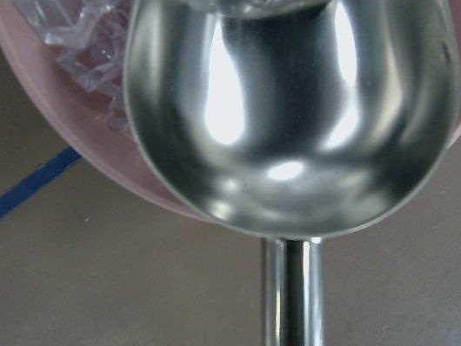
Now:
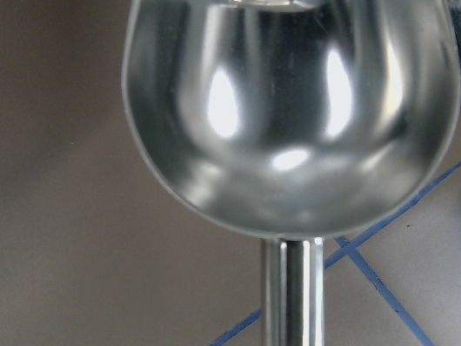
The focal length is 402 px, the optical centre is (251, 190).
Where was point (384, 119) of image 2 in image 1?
moved
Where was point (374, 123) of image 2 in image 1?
moved
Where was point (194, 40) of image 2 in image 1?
moved
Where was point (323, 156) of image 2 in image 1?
moved
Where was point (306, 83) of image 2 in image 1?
moved
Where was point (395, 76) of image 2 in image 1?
moved
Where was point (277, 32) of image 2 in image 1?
moved
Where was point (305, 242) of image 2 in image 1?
moved
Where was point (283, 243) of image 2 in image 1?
moved
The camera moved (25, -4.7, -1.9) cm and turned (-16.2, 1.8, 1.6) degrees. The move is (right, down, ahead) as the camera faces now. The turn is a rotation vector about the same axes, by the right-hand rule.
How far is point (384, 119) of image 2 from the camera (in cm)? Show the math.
Match in image 1: it moved, so can't triangulate
Estimated depth ≈ 13.8 cm
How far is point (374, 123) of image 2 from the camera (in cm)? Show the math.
Match in image 1: it moved, so can't triangulate
Estimated depth ≈ 13.7 cm
